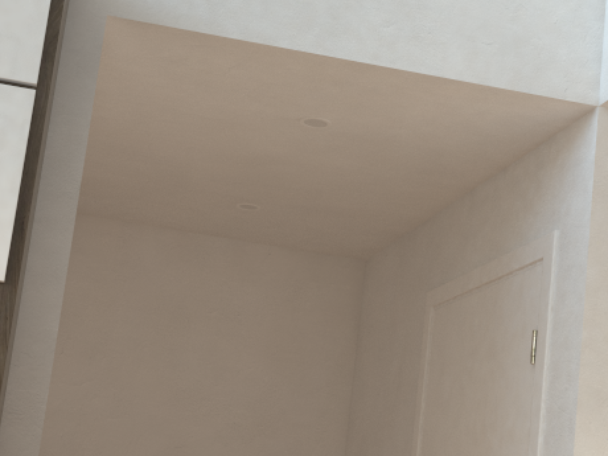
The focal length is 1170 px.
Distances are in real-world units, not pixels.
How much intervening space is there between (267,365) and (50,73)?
2517 mm

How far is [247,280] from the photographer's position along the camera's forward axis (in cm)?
468

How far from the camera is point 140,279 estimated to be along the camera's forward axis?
4588 millimetres

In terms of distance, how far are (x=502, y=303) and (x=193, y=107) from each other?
39.8 inches

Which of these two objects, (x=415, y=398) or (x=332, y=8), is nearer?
(x=332, y=8)

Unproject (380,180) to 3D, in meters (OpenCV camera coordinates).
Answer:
(0.24, -0.15, 3.71)

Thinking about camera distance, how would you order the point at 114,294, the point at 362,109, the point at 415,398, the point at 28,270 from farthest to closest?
the point at 114,294
the point at 415,398
the point at 362,109
the point at 28,270

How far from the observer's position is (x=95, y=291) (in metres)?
4.53

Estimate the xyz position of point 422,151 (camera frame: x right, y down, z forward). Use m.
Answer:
(0.33, -0.22, 3.39)

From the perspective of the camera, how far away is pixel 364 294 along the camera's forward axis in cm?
475

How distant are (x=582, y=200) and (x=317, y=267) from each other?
1.97m

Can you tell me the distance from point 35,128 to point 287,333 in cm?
254

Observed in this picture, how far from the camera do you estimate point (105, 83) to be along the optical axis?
3.12 meters

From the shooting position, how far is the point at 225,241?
4700mm

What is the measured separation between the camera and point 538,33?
2.93 meters

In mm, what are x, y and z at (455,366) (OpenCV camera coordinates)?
(455, 420, 3566)

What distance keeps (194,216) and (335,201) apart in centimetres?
66

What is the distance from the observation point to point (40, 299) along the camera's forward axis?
2.51m

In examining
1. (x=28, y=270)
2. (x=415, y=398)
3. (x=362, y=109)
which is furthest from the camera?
(x=415, y=398)

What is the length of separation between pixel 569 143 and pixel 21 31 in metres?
1.46

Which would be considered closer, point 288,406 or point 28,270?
point 28,270

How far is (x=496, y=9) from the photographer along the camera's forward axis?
291 cm
